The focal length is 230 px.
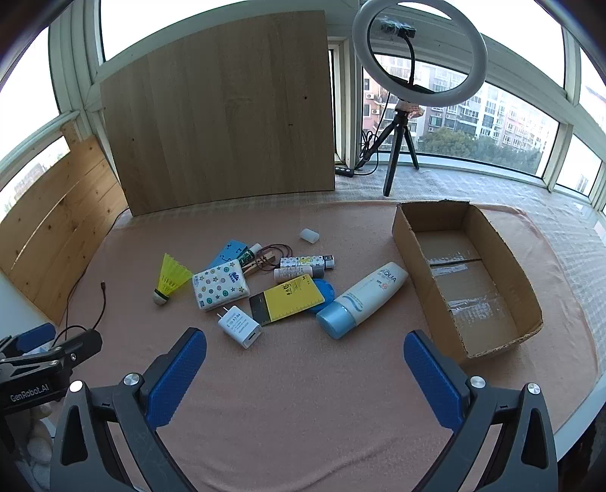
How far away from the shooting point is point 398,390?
228mm

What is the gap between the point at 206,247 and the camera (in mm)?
409

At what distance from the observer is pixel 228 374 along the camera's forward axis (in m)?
0.26

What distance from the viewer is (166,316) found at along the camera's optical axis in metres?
0.32

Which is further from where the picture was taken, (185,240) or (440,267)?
(185,240)

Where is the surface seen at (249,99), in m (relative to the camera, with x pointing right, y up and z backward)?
(-0.108, 0.320, -0.368)

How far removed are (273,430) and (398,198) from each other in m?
0.48

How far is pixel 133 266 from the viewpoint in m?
0.40

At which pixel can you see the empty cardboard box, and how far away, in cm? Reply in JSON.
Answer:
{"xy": [489, 235], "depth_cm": 31.0}

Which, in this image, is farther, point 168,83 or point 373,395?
point 168,83

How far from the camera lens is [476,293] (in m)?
0.29

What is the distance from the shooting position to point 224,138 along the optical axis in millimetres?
418

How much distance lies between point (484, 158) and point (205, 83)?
2.722ft

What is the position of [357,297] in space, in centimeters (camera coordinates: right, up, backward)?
(6.6, -4.3, -28.4)

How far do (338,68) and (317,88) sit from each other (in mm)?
120

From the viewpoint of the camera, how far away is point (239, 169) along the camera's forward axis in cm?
46.3

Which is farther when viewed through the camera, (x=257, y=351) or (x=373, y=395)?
(x=257, y=351)

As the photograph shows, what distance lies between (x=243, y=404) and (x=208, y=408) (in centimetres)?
4.6
